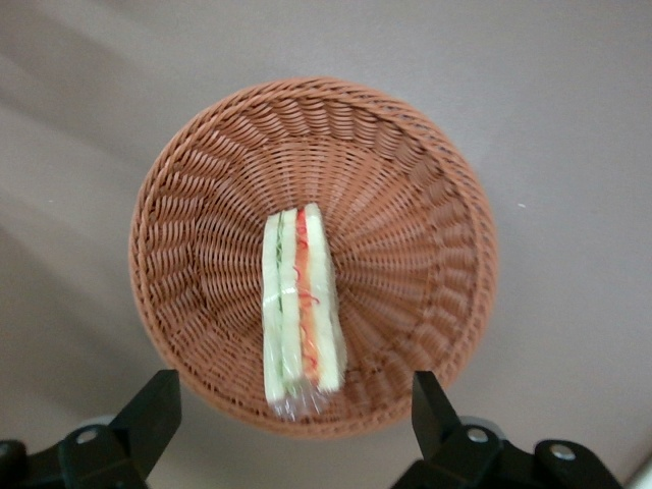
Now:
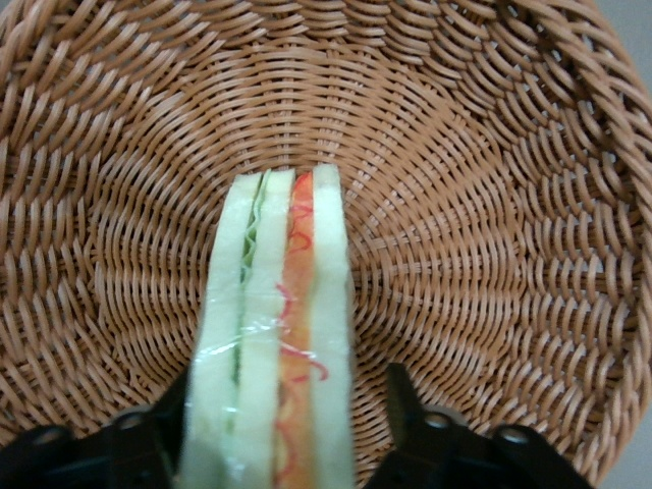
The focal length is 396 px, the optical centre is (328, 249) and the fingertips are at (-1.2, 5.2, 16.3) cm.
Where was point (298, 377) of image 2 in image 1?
[306, 304]
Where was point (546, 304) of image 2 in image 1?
[447, 253]
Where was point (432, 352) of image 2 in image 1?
[390, 291]
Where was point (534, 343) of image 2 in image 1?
[446, 277]
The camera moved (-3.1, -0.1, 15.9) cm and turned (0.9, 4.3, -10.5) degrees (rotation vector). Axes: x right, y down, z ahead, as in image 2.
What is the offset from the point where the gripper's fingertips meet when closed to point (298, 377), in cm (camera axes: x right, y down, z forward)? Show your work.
Match in image 1: (306, 304)
Lens distortion: small
Corrected for the turn = (306, 304) rotated by (-0.9, -4.3, 10.5) degrees = (266, 303)
Disparity in y = 303 - 377 = -74 px
Pixels from centre = 303 - 249 = 54 px
Depth = (focal length * move down - pixels from centre * move ahead) / disparity = (396 * (-0.1) - 54 * 15.9) / (-74) = (-39.6 - 858.6) / (-74) = -898.2 / (-74) = 12.1 cm
Right of the camera = (x - centre x) * depth / focal length = (298 - 328) * 12.1 / 396 = -0.9 cm
Down from the camera = (y - centre y) * depth / focal length = (377 - 249) * 12.1 / 396 = 3.9 cm
From the fingertips = (right, down, depth) - fingertips = (-0.9, 3.9, 12.1) - (-1.2, 5.2, 16.3) = (0.3, -1.3, -4.2) cm
Between the fingers? no
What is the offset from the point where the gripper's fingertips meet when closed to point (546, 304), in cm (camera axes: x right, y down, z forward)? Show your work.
Match in image 1: (447, 253)
Lens distortion: small
Corrected for the turn = (447, 253) rotated by (-0.9, -4.3, 10.5) degrees = (412, 278)
Disparity in x = 412 - 546 = -134 px
Pixels from centre = 412 - 328 = 84 px
Depth = (focal length * move right - pixels from centre * move ahead) / disparity = (396 * (-3.1) - 84 * 15.9) / (-134) = (-1227.6 - 1335.6) / (-134) = -2563.2 / (-134) = 19.1 cm
Right of the camera = (x - centre x) * depth / focal length = (546 - 328) * 19.1 / 396 = 10.5 cm
Down from the camera = (y - centre y) * depth / focal length = (304 - 249) * 19.1 / 396 = 2.7 cm
From the fingertips = (right, down, depth) - fingertips = (10.5, 2.7, 19.1) - (-1.2, 5.2, 16.3) = (11.7, -2.5, 2.8) cm
Between the fingers? no
